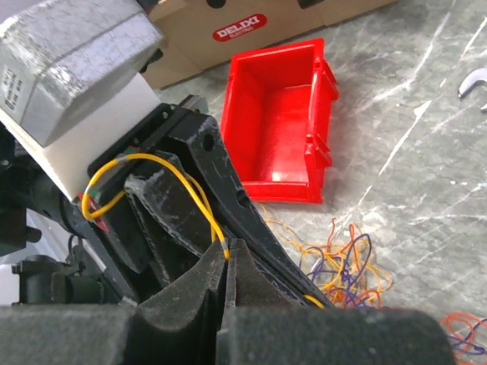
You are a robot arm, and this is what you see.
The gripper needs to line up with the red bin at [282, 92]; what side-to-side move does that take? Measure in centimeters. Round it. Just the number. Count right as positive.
6

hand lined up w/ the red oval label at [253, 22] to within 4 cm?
No

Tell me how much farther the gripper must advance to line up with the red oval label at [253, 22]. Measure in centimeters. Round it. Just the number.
40

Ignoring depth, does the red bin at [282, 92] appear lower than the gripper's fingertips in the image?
No

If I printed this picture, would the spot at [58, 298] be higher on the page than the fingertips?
No

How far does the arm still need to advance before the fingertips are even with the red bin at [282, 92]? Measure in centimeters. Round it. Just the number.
35

